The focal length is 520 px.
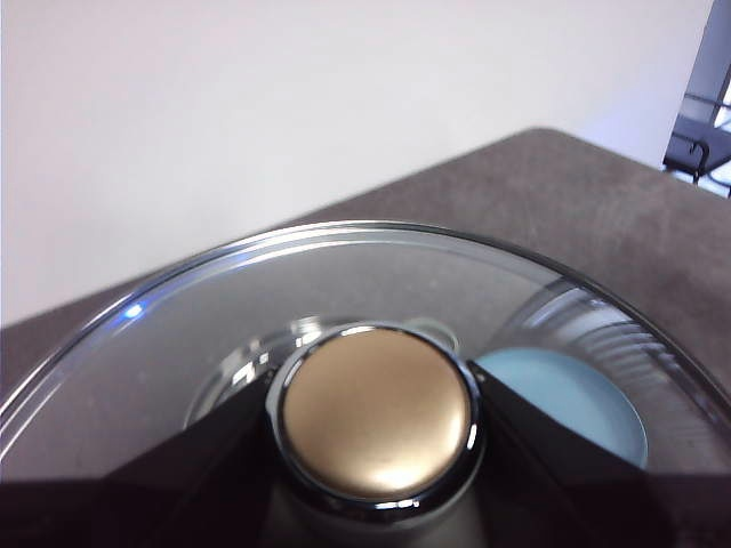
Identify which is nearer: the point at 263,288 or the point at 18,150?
the point at 263,288

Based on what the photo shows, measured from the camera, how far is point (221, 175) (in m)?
0.796

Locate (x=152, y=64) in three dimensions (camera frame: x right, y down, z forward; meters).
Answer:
(-0.279, -0.266, 0.658)

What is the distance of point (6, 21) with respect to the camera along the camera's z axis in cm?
55.1

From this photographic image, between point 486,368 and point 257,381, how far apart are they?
0.300 ft

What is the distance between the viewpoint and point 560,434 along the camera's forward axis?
0.093 metres

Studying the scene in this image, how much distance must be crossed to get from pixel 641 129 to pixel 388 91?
905mm

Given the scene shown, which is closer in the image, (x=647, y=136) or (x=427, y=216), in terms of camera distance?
(x=427, y=216)

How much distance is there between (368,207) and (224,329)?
758mm

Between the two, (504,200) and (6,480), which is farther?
(504,200)

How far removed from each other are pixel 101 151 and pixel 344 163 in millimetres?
387

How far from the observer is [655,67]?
4.305 feet

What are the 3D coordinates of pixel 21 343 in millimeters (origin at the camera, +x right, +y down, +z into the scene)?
(-480, 93, 708)

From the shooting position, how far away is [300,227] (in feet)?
0.637

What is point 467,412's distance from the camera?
94mm

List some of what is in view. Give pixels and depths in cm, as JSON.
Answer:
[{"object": "lid", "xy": [344, 336], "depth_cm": 10.5}]

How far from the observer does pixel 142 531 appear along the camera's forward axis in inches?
2.50

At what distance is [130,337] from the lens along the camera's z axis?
17.6 cm
